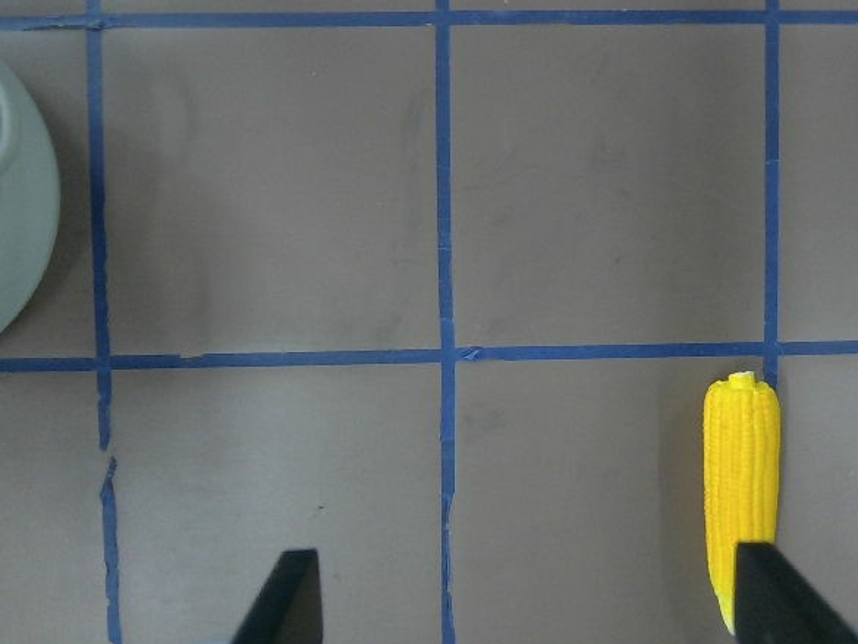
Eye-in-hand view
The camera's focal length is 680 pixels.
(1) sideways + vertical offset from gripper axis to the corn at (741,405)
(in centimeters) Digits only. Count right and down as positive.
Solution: (16.5, 3.3)
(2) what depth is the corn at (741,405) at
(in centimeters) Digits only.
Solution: 45.5
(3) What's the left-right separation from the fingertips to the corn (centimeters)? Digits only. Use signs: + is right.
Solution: 16.5
